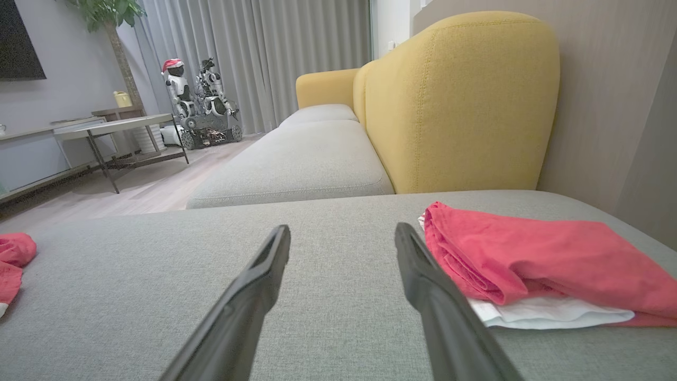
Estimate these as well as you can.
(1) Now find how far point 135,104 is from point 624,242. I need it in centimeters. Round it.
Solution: The distance is about 383 centimetres.
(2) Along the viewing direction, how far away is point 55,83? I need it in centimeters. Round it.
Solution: Depth: 215 centimetres.
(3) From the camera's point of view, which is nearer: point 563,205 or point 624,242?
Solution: Point 624,242 is nearer the lens.
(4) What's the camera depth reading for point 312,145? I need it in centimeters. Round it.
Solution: About 94 centimetres from the camera.
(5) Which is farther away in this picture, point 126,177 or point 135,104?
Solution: It would be point 135,104.
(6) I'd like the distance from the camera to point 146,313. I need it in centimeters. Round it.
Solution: Around 25 centimetres.
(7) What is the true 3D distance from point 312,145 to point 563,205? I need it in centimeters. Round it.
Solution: My estimate is 73 centimetres.
